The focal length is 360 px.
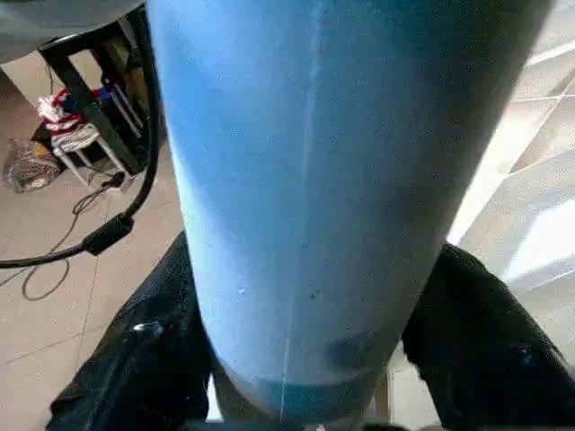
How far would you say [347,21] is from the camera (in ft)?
0.117

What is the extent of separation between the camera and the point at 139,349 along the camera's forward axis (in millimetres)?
60

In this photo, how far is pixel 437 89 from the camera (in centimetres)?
4.0

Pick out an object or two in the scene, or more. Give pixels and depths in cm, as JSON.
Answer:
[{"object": "leg", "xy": [305, 180], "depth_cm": 4.5}]

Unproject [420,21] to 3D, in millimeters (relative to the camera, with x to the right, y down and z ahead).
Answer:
(14, -20, 36)

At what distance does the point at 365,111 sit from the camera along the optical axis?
40 millimetres

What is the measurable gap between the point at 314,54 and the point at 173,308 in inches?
2.08

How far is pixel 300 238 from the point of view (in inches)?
1.98

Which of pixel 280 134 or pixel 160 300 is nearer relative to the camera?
pixel 280 134

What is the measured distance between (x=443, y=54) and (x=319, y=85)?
0.045ft

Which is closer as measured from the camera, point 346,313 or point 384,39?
point 384,39

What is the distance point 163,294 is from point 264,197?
0.037 meters

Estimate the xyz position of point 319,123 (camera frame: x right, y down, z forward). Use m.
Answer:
(0.004, -0.011, 0.041)

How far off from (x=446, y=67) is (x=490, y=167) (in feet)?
0.953

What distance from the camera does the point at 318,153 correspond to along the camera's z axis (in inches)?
1.69

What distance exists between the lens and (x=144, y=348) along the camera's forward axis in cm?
6.1

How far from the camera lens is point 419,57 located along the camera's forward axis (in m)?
0.038
